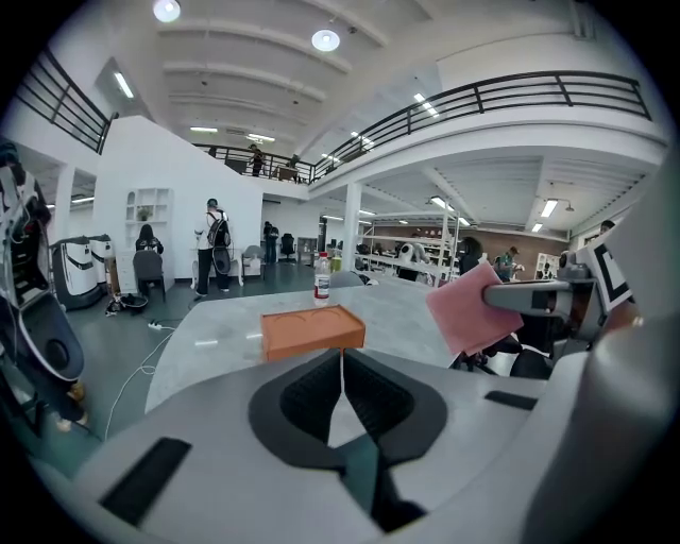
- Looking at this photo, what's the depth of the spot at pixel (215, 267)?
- It's roughly 227.9 centimetres from the lens.
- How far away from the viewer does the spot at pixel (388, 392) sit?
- Close to 6.5 centimetres.
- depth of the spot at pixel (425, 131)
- Close to 174.3 centimetres.
